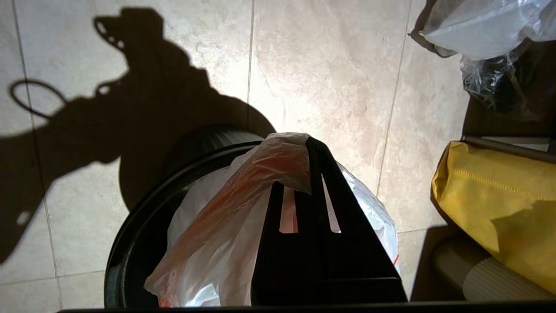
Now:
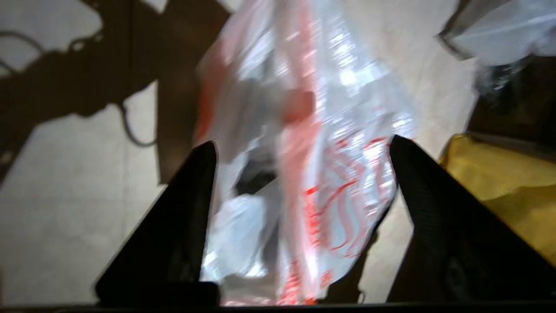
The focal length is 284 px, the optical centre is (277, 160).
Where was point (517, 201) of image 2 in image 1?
[538, 218]
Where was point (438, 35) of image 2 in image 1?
[414, 32]
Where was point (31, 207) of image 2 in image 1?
out of view
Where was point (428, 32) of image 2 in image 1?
[401, 29]
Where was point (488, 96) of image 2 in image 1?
[484, 93]
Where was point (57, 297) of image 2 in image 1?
out of view
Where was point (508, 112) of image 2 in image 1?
[509, 109]
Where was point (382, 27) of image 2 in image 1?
[341, 32]
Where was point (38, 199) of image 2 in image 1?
out of view
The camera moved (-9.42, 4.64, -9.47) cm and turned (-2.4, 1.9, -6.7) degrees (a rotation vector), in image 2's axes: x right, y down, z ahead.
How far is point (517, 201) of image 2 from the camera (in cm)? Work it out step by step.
Match in image 1: (538, 218)
Lens distortion: small
With the camera's turn undone = (538, 218) rotated by (2.4, -1.9, 6.7) degrees = (511, 233)
Parallax in y = 233 - 201 = 32 px
Pixels from centre = 233 - 160 = 73 px
Depth = (focal length × move down - pixels from centre × move ahead) / parallax = (284 × 4.64 - 73 × (-9.47)) / 32 = (1317.76 - (-691.31)) / 32 = 2009.07 / 32 = 62.8 cm
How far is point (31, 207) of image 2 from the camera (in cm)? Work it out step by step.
Match in image 1: out of view, so can't triangulate
Depth by eye ≈ 49.7 cm
